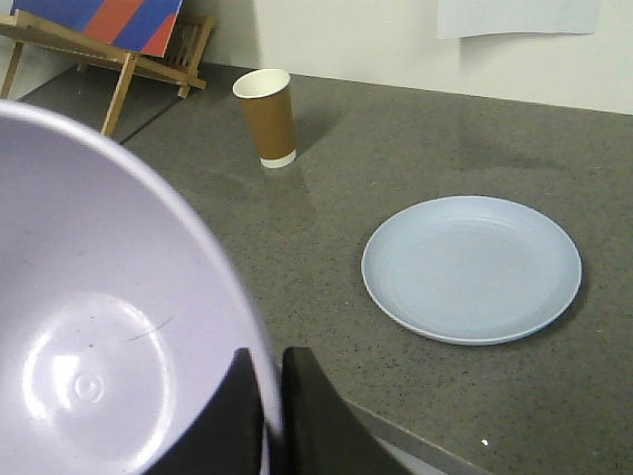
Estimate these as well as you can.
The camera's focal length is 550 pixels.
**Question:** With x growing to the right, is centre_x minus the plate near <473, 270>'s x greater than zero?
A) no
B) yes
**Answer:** A

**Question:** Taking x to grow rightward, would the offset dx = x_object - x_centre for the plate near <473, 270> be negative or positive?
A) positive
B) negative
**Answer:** A

